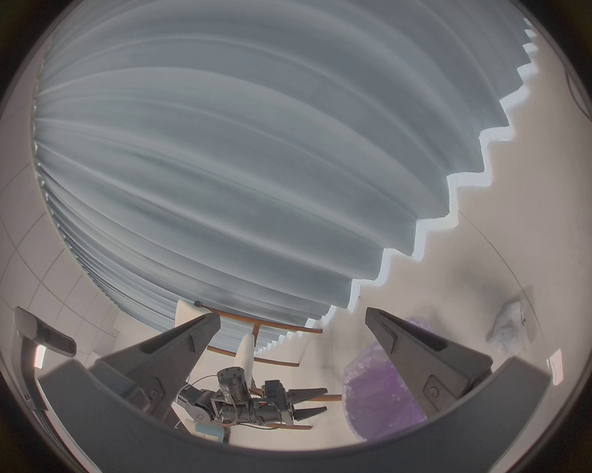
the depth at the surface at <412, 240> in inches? 18.6 inches
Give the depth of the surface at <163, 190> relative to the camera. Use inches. 16.2 inches
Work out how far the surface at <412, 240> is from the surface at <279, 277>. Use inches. 20.4 inches
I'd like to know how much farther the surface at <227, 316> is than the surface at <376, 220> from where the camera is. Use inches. 11.7 inches
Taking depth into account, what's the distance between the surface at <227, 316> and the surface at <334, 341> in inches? 22.1 inches
